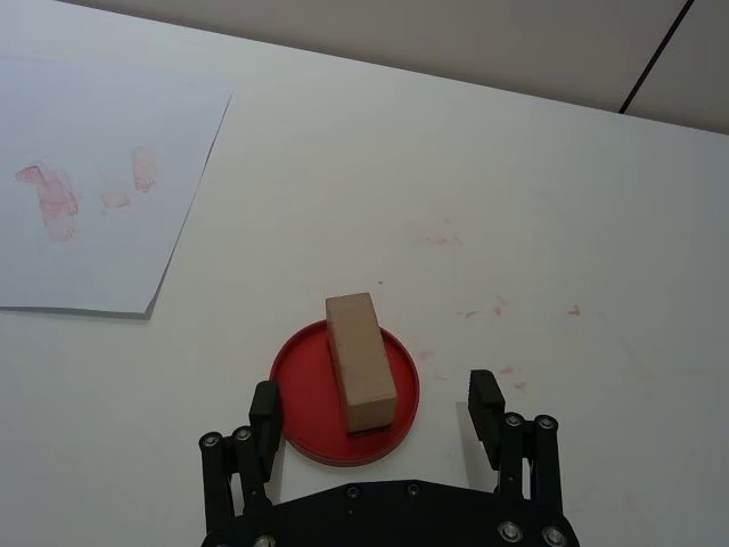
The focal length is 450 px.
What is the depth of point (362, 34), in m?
0.36
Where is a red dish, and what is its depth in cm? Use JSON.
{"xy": [299, 393], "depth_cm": 19.2}
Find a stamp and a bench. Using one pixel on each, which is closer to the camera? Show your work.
Stamp: at (361, 362), depth ≈ 17.0 cm
Bench: at (547, 205), depth ≈ 28.7 cm
Depths: 17.0 < 28.7
Answer: stamp
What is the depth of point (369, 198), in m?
0.27
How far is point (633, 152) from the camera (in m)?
0.33
